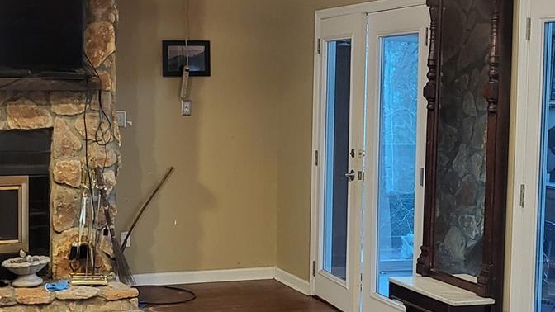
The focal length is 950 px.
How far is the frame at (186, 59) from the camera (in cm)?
739.1
